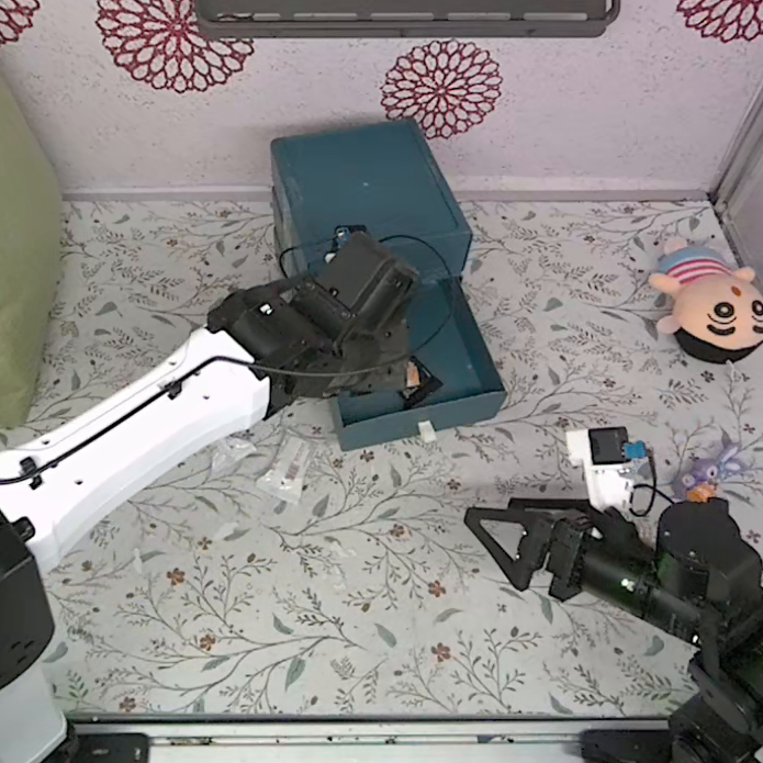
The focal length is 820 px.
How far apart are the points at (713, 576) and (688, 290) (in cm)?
54.7
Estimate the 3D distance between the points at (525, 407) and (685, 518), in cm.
40.1
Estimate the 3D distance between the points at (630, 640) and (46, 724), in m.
0.58
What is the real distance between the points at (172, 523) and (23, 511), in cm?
49.3
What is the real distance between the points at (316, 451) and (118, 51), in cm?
58.7
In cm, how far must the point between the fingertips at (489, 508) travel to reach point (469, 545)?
15.5
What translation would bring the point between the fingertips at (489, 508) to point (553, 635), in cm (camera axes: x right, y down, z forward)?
8.3, 15.0, 7.0
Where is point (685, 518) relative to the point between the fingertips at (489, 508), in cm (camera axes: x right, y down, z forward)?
11.2, -3.7, -15.7
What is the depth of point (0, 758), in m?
0.61
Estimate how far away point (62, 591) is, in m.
0.87
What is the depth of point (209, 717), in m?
0.80
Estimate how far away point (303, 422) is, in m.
1.00
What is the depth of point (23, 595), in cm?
44.6
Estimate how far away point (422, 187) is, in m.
0.95
